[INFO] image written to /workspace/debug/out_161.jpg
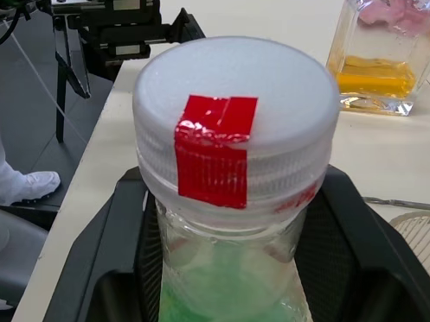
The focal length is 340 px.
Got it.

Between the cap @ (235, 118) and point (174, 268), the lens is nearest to the cap @ (235, 118).
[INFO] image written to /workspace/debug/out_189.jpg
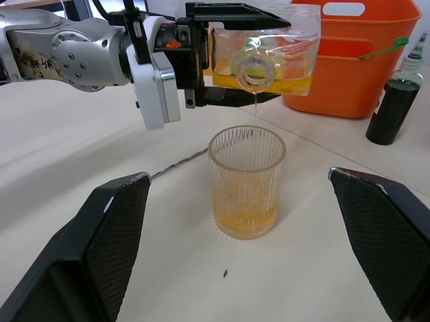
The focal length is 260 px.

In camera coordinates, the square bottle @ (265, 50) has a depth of 211 mm.
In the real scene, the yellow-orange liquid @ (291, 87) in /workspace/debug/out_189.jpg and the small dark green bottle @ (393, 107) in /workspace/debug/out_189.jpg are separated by 194 mm, point to point.
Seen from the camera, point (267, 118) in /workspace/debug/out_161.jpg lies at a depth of 56 mm.
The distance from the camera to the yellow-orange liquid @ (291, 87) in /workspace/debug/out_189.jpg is 225 mm.
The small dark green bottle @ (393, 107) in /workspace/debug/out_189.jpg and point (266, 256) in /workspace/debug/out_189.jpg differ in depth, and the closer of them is point (266, 256) in /workspace/debug/out_189.jpg.
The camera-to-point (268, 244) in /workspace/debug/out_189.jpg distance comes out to 260 mm.
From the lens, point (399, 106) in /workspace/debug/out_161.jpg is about 378 mm away.
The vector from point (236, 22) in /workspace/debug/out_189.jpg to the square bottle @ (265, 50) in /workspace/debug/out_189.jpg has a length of 31 mm.
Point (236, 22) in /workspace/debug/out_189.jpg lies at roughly 202 mm from the camera.
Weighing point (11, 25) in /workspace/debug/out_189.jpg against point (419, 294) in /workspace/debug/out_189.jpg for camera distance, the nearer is point (419, 294) in /workspace/debug/out_189.jpg.
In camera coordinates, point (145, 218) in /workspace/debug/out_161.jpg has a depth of 66 mm.
